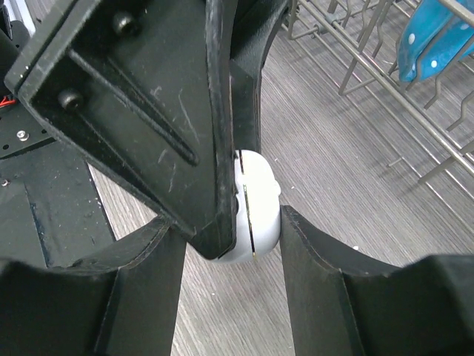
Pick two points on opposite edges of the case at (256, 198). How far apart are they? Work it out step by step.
Physical size ≈ 4.9 cm
Edges: (242, 261), (265, 159)
Size in the image = √((265 - 242)² + (261 - 159)²) = 105 px
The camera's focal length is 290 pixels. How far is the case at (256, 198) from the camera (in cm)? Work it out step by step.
Distance = focal length · physical size / size in the image = 290 · 4.9 / 105 = 13.5 cm
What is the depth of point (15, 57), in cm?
30.4
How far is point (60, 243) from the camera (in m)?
0.26
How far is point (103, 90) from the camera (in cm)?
9.2
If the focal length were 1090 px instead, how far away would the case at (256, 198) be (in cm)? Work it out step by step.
Distance = focal length · physical size / size in the image = 1090 · 4.9 / 105 = 50.9 cm
